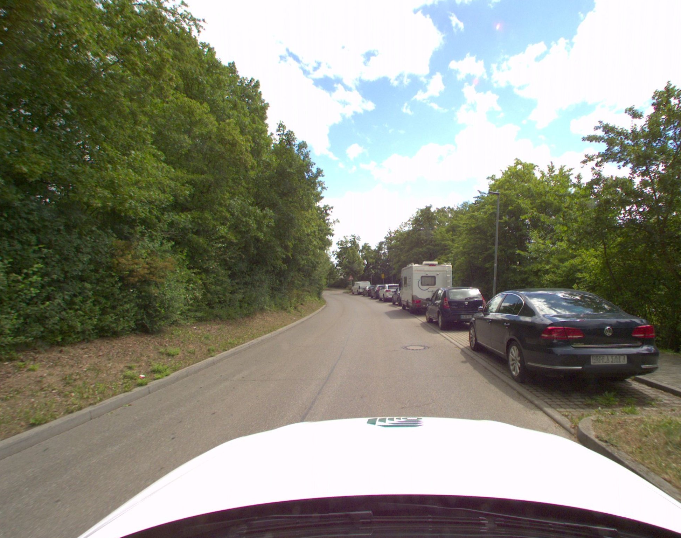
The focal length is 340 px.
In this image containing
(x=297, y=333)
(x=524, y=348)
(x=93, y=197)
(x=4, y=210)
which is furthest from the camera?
(x=297, y=333)

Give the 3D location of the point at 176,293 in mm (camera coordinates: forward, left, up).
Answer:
(8370, 3636, -576)

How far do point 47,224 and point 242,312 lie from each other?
755 cm

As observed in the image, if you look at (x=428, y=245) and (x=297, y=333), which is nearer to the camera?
(x=297, y=333)

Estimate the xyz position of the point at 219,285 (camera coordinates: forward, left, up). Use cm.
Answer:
(1181, 382, -55)

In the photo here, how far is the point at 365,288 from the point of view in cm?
5005

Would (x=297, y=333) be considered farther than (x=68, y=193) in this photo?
Yes

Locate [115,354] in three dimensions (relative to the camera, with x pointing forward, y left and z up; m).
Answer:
(6.57, 3.88, -1.50)

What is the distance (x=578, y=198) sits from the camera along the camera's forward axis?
377 inches

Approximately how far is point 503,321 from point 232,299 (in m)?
9.64

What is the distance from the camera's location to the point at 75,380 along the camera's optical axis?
5.21m

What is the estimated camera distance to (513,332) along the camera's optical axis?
5026 mm

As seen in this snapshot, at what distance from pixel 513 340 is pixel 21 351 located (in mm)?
7535

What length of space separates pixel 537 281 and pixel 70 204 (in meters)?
16.0

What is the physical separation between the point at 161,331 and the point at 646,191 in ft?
42.8

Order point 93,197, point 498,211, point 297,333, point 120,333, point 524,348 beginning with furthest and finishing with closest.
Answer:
1. point 498,211
2. point 297,333
3. point 120,333
4. point 93,197
5. point 524,348

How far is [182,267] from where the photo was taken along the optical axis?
9.67 meters

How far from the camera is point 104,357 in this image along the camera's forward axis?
20.6 ft

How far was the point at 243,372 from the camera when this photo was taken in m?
6.59

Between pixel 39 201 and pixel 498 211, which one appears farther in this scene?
pixel 498 211

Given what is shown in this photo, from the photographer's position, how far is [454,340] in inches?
358

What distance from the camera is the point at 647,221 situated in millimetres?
8283

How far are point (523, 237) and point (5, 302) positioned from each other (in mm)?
19138
